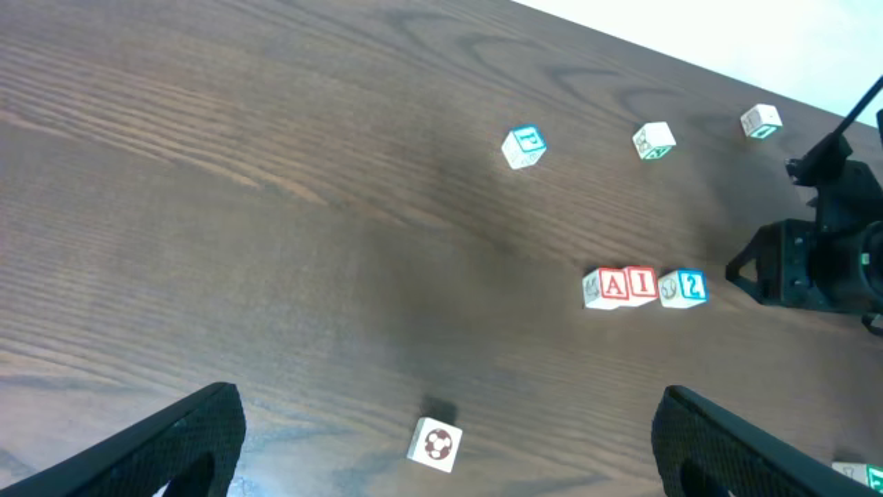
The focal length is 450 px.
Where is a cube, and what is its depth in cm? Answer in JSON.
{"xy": [654, 138], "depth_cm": 49.5}
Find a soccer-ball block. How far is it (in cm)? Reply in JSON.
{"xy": [762, 122], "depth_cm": 55.2}
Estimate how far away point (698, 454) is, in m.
0.079
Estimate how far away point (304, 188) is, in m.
0.408
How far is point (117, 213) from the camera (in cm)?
36.3
